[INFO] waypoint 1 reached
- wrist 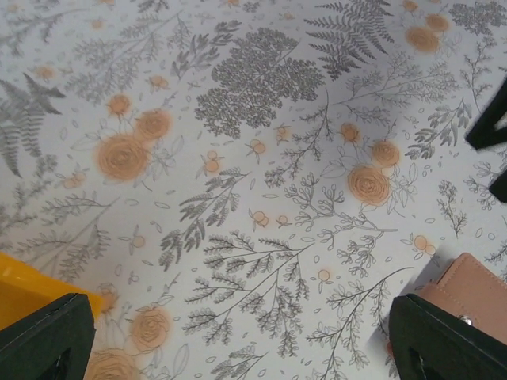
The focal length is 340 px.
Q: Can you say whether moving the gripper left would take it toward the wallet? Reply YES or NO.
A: NO.
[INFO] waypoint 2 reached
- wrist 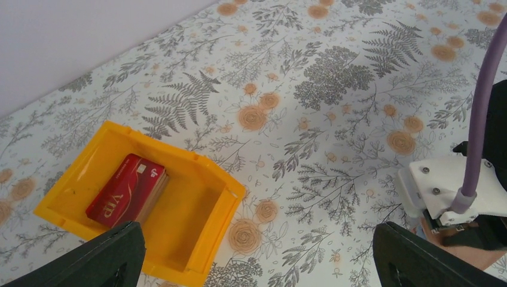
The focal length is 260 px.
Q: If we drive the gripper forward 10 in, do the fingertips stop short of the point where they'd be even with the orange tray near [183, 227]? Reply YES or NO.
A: NO.
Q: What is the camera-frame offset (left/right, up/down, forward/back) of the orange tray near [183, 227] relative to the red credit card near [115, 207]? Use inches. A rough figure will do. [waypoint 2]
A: 3 in right, then 1 in down, then 1 in forward.
